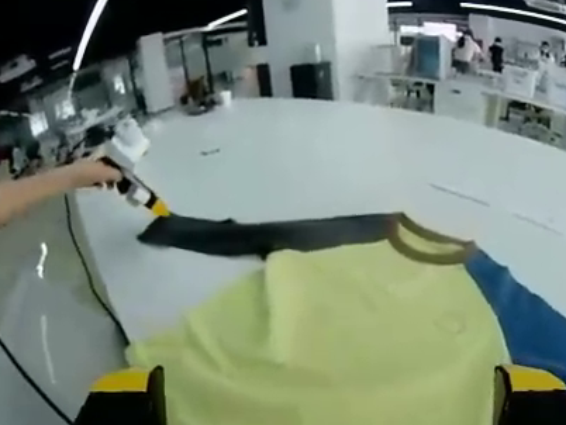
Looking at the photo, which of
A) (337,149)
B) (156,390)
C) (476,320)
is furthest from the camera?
(337,149)

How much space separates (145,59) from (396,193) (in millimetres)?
6915

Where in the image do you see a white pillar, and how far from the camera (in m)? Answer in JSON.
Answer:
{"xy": [327, 6], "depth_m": 2.387}

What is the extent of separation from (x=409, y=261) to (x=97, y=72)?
7018mm

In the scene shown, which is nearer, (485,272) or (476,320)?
(476,320)

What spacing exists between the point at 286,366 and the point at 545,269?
1.235ft

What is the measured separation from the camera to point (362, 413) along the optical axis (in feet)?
0.681

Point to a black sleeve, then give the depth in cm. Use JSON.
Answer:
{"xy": [263, 234], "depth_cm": 46.4}

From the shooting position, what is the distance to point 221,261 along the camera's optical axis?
438 mm

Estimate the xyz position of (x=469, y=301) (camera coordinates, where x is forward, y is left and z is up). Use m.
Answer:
(0.285, -0.214, -0.102)

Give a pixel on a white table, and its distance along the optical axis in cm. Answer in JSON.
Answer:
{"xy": [348, 161], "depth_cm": 68.8}

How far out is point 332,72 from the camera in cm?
270.5

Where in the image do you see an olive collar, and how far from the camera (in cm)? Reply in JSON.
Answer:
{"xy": [432, 242], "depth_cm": 38.2}

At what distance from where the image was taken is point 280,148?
32.58 inches

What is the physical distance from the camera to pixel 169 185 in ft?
2.436

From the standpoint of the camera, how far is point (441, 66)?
191.3 centimetres

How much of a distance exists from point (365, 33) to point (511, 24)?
14.554 ft

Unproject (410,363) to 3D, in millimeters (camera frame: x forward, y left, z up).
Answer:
(238, -118, -144)

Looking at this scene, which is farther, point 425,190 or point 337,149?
point 337,149

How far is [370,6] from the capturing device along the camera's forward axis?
8.516 feet

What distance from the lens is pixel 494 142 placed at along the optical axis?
28.22 inches
